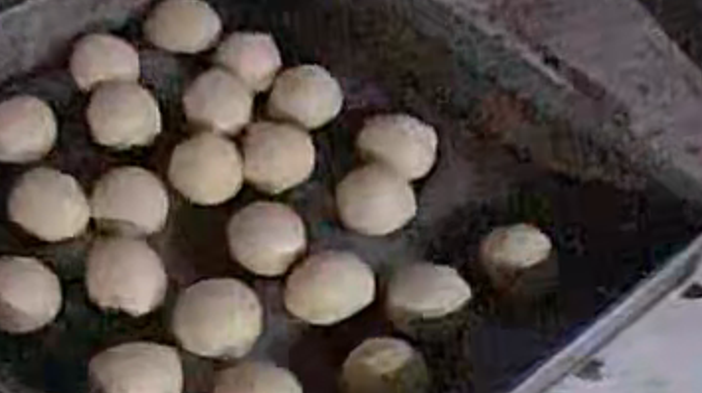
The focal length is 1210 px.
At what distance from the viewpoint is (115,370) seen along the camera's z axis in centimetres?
65.2

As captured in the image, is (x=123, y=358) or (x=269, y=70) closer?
(x=123, y=358)

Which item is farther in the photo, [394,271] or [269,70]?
[269,70]

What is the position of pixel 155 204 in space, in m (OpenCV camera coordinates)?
(-0.118, 0.005, 0.730)

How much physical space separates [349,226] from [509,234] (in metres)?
0.099

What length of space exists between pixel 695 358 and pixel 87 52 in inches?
16.81

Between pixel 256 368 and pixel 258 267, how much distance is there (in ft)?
0.271

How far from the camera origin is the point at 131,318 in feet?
2.228

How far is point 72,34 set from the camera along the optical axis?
80.5 centimetres

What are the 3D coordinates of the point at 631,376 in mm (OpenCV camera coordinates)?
(159, 103, 699)

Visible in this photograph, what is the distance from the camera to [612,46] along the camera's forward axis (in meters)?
0.906

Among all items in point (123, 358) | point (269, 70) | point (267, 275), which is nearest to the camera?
point (123, 358)

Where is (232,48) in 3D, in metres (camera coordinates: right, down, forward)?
(-0.080, -0.099, 0.818)

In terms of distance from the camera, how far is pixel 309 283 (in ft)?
2.274

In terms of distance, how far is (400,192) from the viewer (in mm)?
779

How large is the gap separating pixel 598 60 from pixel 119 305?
16.03 inches

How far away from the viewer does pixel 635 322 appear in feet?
2.384

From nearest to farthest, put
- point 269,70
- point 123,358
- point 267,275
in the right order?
point 123,358
point 267,275
point 269,70

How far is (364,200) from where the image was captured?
773mm

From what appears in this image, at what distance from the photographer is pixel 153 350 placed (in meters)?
0.659

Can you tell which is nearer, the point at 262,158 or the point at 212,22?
the point at 262,158

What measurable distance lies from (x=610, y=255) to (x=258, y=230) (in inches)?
8.44

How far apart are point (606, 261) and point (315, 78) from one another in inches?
8.59
